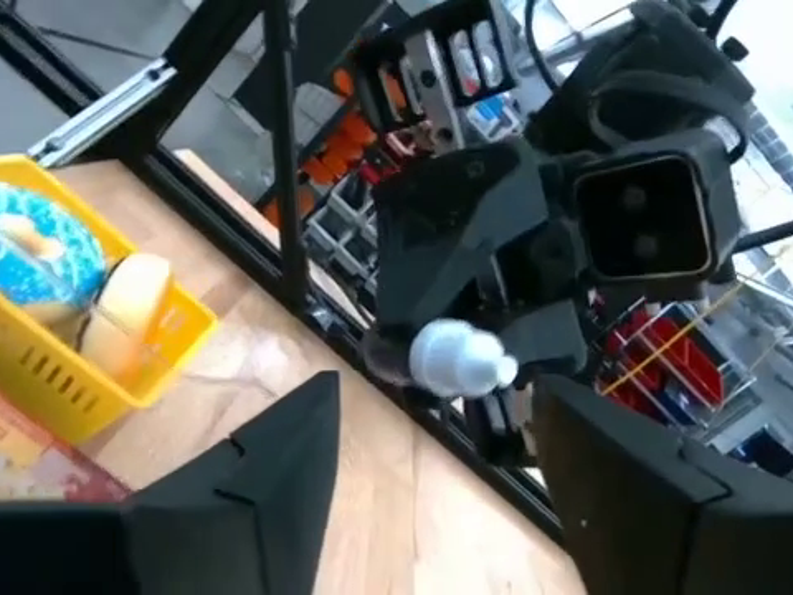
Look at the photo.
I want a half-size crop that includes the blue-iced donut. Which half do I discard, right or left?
right
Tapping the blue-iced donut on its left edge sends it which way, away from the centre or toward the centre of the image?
toward the centre
